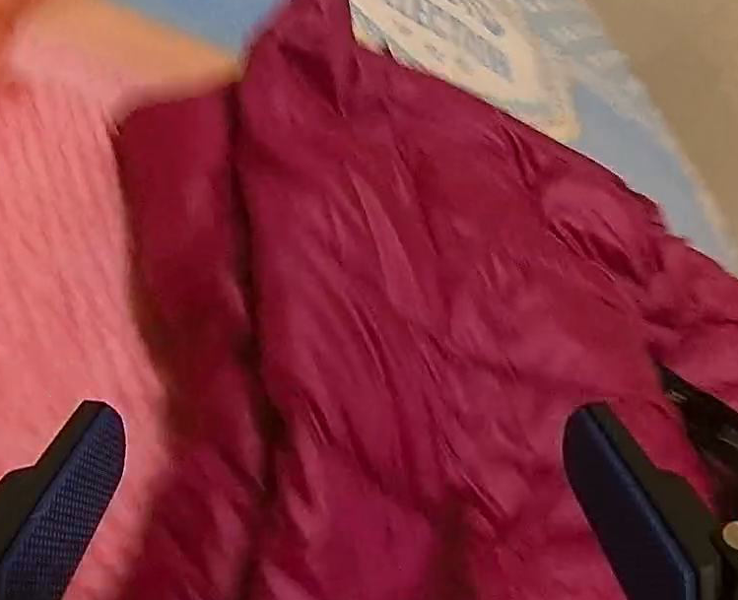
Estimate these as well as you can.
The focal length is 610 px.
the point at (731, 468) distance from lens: 19 centimeters
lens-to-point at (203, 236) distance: 14 centimeters
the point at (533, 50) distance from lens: 53 centimeters
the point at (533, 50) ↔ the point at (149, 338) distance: 51 centimeters
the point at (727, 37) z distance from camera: 142 centimeters
